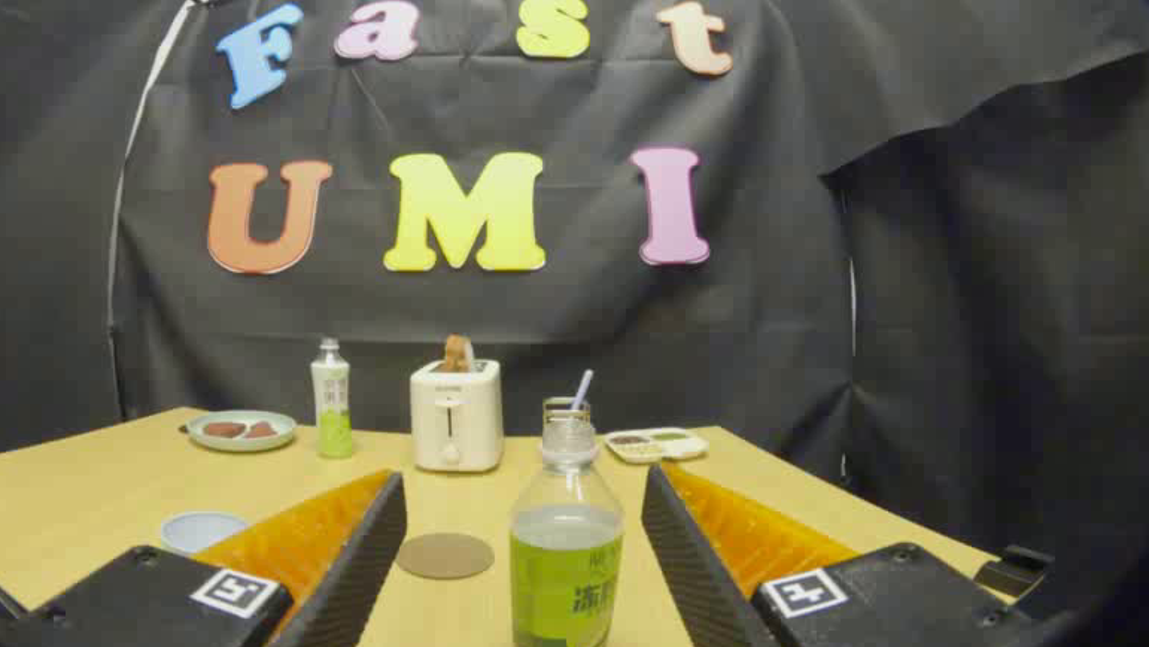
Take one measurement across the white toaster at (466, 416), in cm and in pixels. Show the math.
Real size ≈ 13.2 cm
Opposite edges: (412, 418), (502, 415)
Apparent size = √((502 - 412)² + (418 - 415)²) = 90 px
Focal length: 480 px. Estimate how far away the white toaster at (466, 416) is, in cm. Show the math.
Depth = focal length × real size / apparent size = 480 × 13.2 / 90 = 70.4 cm
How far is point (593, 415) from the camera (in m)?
0.941
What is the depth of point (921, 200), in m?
0.667
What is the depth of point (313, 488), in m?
0.525
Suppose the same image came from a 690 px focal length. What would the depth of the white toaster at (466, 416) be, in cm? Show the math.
Depth = focal length × real size / apparent size = 690 × 13.2 / 90 = 101.2 cm
